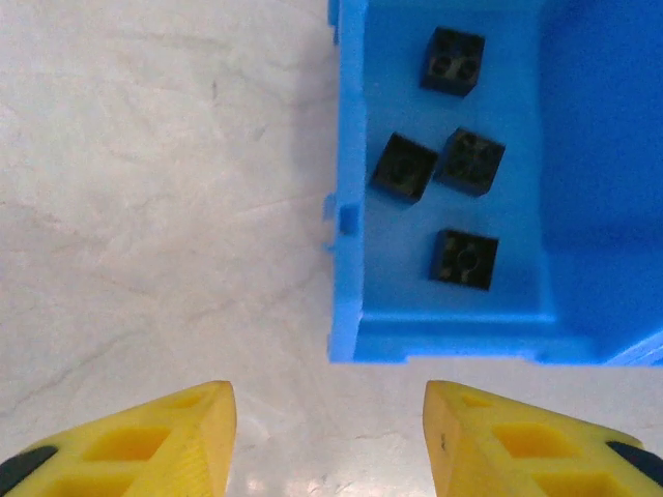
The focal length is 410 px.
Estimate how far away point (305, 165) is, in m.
0.267
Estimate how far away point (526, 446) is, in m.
0.072
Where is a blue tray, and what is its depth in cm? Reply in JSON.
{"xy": [567, 92], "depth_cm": 24.7}
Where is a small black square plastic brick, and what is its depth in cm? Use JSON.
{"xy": [454, 52], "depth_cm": 25.5}
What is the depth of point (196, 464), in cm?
6.8
